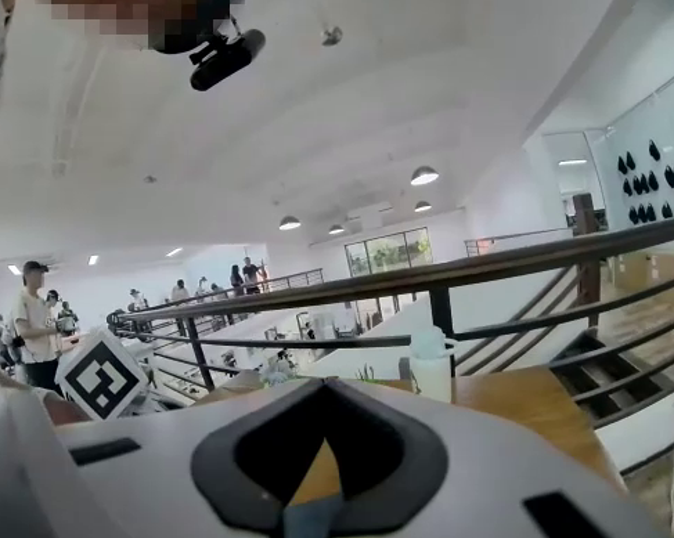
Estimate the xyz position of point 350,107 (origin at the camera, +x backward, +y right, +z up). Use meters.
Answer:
(-2.876, 0.253, 2.578)

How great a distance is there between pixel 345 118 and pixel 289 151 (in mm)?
1208

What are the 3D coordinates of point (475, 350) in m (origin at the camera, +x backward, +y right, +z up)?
(-1.759, 1.349, -0.776)

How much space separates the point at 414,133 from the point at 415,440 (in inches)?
182.65

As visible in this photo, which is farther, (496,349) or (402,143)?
(402,143)

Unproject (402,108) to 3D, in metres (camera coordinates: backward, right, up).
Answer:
(-2.982, 1.122, 2.692)

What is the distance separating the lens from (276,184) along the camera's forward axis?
15.090 ft

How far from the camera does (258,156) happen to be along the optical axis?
11.682ft

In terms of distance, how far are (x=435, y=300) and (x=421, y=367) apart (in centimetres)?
28.7

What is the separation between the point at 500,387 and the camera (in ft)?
1.215

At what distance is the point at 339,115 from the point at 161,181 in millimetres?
3411

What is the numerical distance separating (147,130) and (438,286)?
153.96 inches

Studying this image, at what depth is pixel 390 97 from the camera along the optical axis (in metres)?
2.758

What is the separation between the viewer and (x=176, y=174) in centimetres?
310.8

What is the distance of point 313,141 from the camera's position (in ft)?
11.621

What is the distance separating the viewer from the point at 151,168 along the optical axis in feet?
8.788

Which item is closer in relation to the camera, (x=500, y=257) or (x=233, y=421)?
(x=233, y=421)

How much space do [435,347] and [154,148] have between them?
4201 millimetres

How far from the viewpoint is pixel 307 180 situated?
15.398 ft

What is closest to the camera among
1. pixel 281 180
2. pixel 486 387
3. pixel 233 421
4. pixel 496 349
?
pixel 233 421

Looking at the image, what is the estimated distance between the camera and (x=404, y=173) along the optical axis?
4.645m

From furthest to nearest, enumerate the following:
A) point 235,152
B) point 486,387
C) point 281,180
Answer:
point 281,180
point 235,152
point 486,387

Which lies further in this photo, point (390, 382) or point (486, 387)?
point (390, 382)
